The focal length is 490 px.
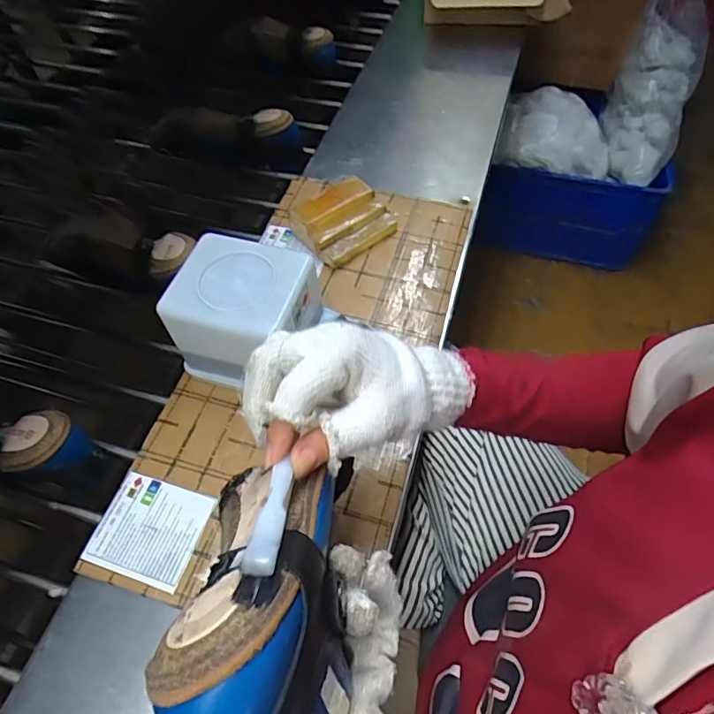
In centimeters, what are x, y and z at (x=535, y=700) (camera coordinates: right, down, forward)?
(7.1, 13.7, 19.7)

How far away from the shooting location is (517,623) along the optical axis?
235 millimetres

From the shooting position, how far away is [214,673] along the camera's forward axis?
16.8cm

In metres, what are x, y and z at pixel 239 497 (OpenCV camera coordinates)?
(-0.070, 0.084, 0.293)

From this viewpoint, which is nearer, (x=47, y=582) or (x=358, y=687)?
(x=358, y=687)

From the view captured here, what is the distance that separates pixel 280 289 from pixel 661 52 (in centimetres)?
161.1

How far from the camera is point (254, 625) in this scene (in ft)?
0.59

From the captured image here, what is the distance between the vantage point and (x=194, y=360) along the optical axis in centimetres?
45.5

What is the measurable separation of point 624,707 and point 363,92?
84.6cm

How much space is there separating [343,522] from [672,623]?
272 millimetres

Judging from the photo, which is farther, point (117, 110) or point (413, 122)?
point (117, 110)

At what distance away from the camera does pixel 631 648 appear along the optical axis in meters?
0.17

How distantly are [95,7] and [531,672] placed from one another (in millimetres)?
1476

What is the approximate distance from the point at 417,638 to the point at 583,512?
33.7cm

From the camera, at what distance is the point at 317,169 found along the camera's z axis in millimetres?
662

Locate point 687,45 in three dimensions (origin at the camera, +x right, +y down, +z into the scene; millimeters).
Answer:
(961, -905, 1433)

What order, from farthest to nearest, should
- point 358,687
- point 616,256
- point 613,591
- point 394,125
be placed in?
point 616,256
point 394,125
point 358,687
point 613,591

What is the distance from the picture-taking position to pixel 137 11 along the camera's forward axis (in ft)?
3.79

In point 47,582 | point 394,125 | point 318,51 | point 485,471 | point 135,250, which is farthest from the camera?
point 318,51

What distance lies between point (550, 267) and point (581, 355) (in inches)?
54.53

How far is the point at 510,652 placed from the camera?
0.23 metres

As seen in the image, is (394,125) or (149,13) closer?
(394,125)

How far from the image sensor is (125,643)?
1.213 feet
